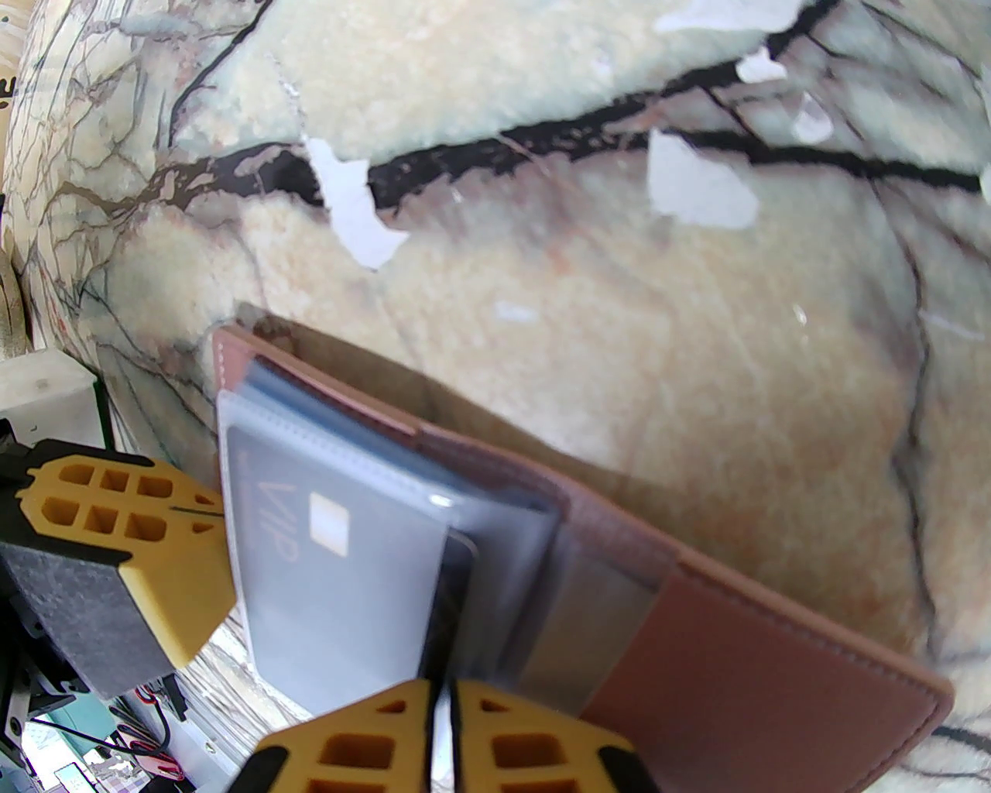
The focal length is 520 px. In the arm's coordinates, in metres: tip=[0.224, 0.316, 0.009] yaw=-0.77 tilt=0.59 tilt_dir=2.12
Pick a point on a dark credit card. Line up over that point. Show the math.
Dark credit card: at (333, 558)
Where the gripper would land: (459, 658)
Error right in the picture ≈ -0.024 m
Error up in the picture ≈ 0.019 m
Picture right, in the arm's axes = (cos(yaw), sin(yaw)) = (cos(-0.77), sin(-0.77)) = (0.718, -0.696)
Picture up, in the arm's axes = (-sin(yaw), cos(yaw)) = (0.696, 0.718)
Move = error right × picture right + error up × picture up = -0.024 × (0.718, -0.696) + 0.019 × (0.696, 0.718) = (-0.004, 0.030) m
Target = tip + move = (0.224, 0.316) + (-0.004, 0.030) = (0.220, 0.346) m
Length of the move = √((-0.004)² + 0.030²) = 0.030 m
Lined up to begin with (within 0.02 m)? 0.030 ≥ 0.02, so no
